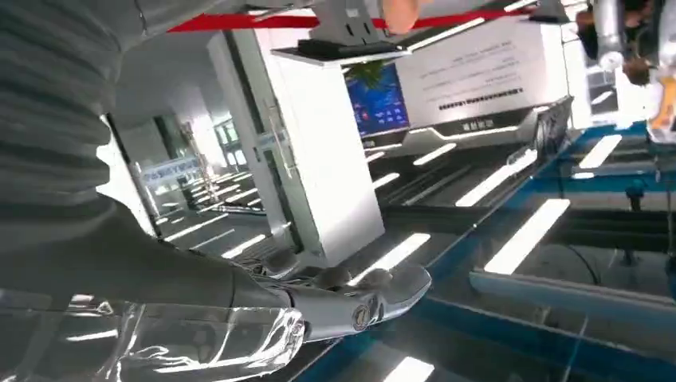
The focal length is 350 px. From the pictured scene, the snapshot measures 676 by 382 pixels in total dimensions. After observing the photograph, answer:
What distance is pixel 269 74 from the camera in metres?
3.04

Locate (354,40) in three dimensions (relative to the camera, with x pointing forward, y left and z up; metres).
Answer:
(1.293, -0.059, 0.578)

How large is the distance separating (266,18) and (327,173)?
225.1 centimetres

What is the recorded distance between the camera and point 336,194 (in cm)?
350.2

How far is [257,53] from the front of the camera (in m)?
3.06

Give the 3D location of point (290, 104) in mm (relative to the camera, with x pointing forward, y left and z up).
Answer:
(3167, 441, 819)

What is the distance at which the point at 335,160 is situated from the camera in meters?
3.49

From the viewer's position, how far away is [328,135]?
342.8cm

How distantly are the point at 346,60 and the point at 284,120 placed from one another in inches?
80.37

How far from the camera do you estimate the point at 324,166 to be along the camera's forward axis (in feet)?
11.19

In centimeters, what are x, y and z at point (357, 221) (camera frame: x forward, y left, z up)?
(368.7, -20.2, -29.9)

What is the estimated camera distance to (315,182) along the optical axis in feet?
10.97

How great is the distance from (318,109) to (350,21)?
6.828 feet

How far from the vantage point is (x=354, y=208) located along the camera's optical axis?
365.4 centimetres

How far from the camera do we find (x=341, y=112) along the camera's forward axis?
138.50 inches
